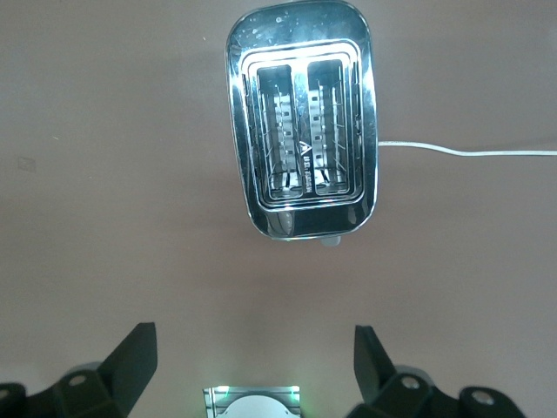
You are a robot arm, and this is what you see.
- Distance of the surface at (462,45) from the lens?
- About 49.4 cm.
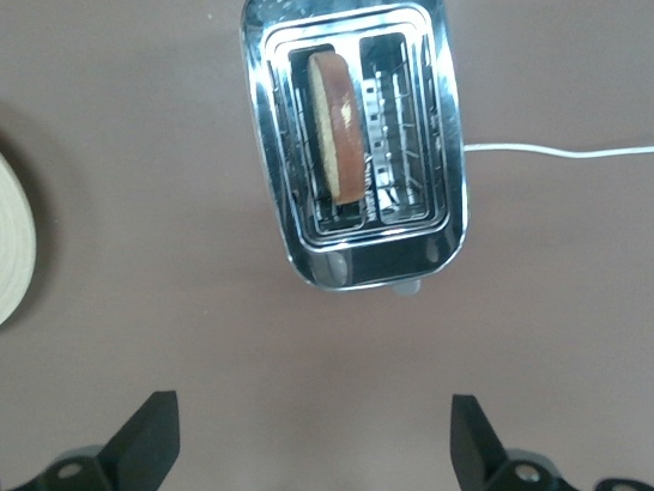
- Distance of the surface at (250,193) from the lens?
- About 54.4 cm.
